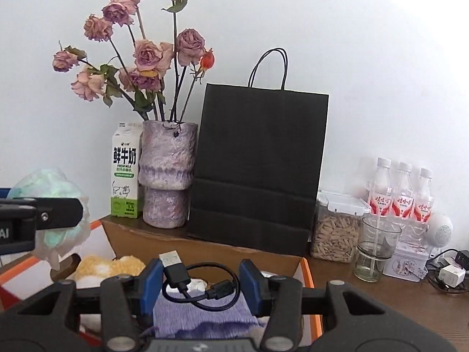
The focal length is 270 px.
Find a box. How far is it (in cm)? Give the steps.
Position in the image: (125, 190)
Endpoints: (127, 123), (127, 216)
Span in pixels = 216 - 123 = 93 px
Physical span ≈ 23.3 cm
Distance from the camera = focal length * physical span / span in pixels = 270 * 23.3 / 93 = 67.6 cm
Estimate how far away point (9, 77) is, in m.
0.847
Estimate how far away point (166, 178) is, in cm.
57.2
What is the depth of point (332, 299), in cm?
7.6
